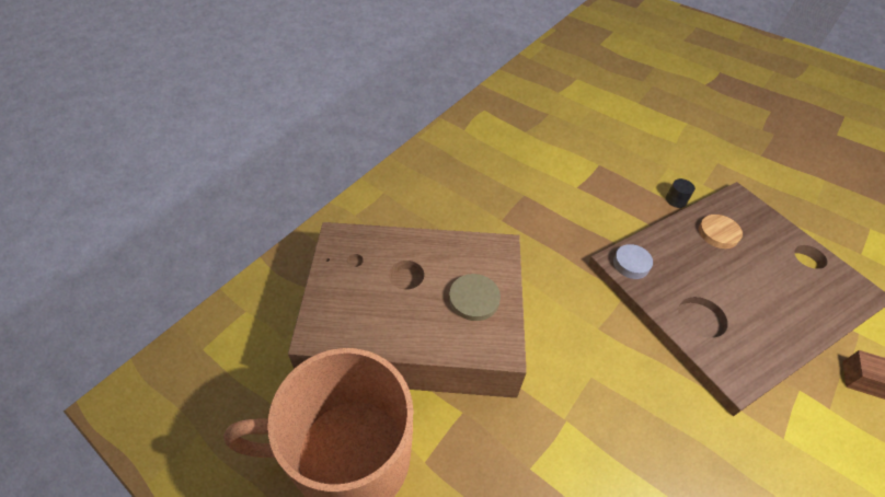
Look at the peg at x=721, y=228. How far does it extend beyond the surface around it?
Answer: Around 0.8 cm
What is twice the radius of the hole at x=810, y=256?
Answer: Around 3.0 cm
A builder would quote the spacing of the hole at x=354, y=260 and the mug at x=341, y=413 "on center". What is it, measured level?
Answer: Around 15.4 cm
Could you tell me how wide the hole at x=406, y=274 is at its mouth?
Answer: Around 3.2 cm
